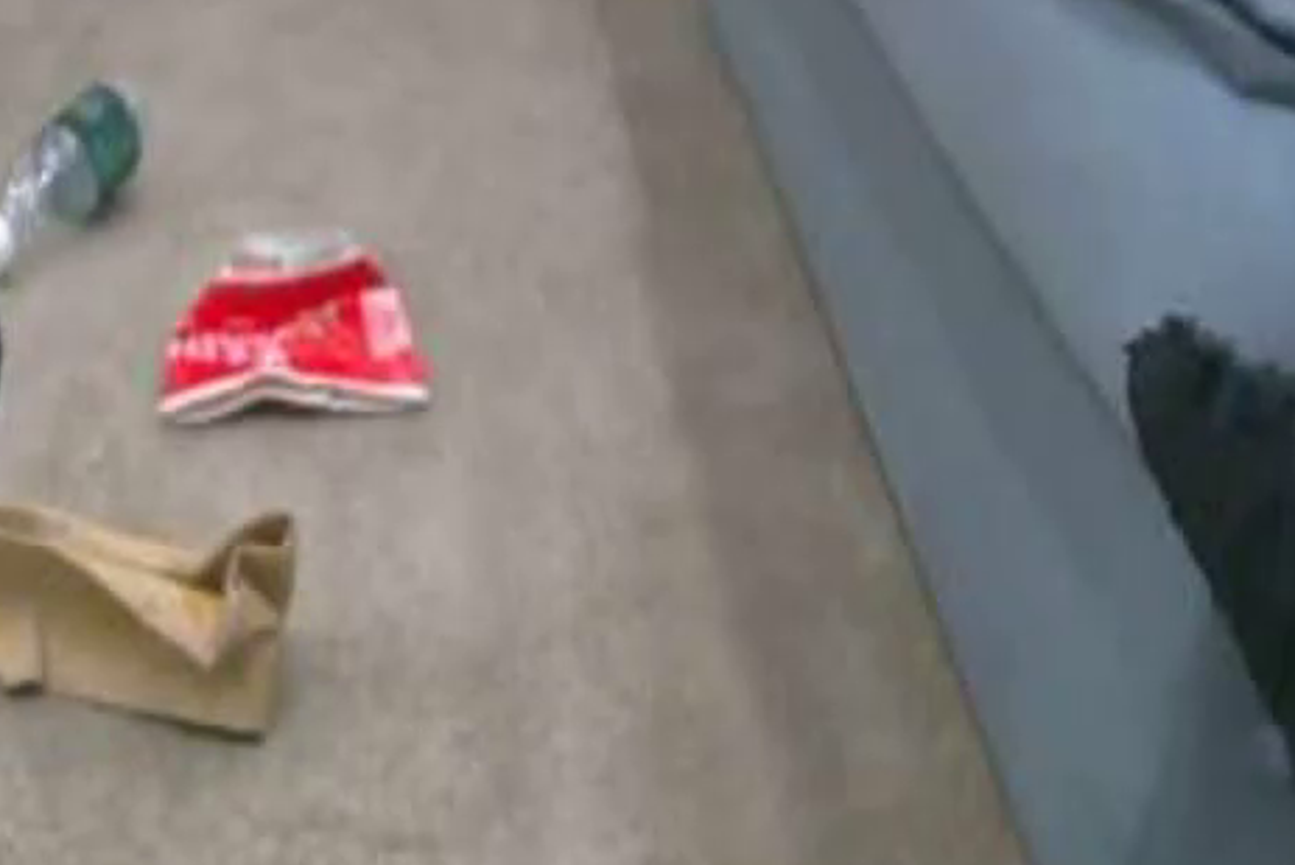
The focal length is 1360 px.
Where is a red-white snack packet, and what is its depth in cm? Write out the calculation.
Pixel: (300, 320)
Opposite edges: (175, 333), (407, 319)
Size in pixels = √((407 - 175)² + (333 - 319)²) = 232 px
Real size ≈ 14.9 cm
Distance from the camera = focal length × real size / size in pixels = 1360 × 14.9 / 232 = 87.3 cm
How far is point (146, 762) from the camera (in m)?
0.639
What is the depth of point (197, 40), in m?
1.302
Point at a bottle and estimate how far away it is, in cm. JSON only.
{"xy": [68, 180], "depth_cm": 97.8}
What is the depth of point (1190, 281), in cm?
48.2
